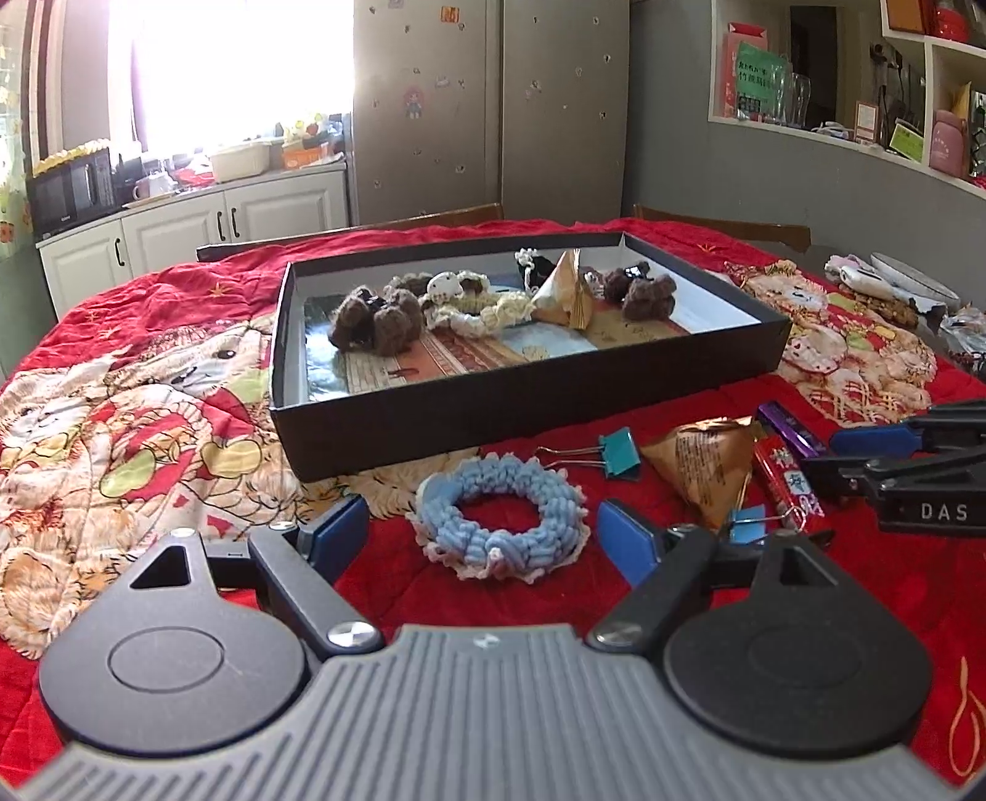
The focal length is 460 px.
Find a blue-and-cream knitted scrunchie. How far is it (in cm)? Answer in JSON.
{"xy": [542, 490], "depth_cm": 18.0}
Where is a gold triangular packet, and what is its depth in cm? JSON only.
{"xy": [702, 457], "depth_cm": 17.5}
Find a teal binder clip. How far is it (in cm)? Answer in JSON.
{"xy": [619, 453], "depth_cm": 20.9}
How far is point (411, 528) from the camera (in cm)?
17.6
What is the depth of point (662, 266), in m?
0.39
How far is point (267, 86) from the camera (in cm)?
153.0
